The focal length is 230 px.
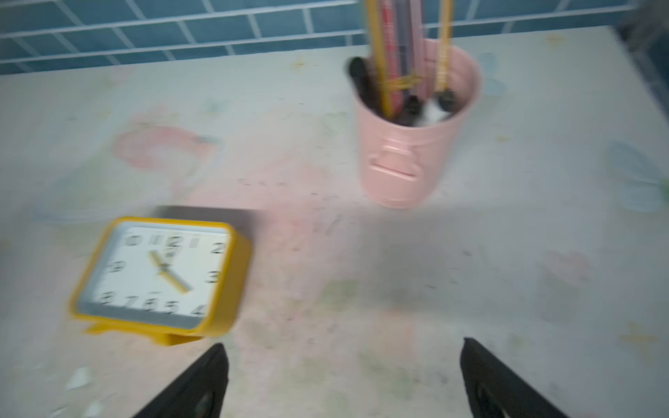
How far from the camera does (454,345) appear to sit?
8.35 inches

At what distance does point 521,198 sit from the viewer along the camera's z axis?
25.8cm

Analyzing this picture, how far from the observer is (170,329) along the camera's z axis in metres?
0.209

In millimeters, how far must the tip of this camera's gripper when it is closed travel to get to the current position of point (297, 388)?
157

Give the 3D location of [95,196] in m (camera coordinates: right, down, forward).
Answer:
(-0.350, -0.026, 0.340)

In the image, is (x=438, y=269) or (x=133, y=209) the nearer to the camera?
(x=438, y=269)

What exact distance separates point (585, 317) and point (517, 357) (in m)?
0.072

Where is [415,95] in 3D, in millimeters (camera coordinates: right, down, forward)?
(65, -92, 193)

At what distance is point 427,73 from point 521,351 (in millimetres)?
240

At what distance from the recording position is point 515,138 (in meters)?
0.290

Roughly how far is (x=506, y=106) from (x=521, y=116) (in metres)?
0.023

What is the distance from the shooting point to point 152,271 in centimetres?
23.8

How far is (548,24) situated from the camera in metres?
0.345

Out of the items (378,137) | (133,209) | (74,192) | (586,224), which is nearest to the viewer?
(378,137)

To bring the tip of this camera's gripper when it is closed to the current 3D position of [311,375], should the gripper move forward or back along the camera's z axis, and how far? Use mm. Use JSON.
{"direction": "forward", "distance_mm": 122}

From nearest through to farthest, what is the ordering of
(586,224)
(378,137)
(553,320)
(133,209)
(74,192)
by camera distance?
(378,137), (553,320), (586,224), (133,209), (74,192)

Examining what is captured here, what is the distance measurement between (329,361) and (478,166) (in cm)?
26.0

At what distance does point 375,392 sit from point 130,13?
0.661 m

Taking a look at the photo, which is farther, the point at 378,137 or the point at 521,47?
the point at 521,47

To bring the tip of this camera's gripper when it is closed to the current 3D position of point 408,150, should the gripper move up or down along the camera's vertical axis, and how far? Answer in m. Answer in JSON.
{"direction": "up", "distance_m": 0.099}

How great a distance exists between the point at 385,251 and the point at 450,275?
6.7cm

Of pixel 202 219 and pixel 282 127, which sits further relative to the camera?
pixel 282 127

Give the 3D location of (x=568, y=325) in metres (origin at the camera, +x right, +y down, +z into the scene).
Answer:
(0.204, 0.090, 0.207)

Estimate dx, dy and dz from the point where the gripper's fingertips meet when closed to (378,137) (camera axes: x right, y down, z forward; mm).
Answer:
(32, -109, 92)

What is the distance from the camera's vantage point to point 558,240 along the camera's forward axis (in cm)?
23.7

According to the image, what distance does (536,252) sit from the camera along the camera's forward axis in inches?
9.25

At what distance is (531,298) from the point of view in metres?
0.219
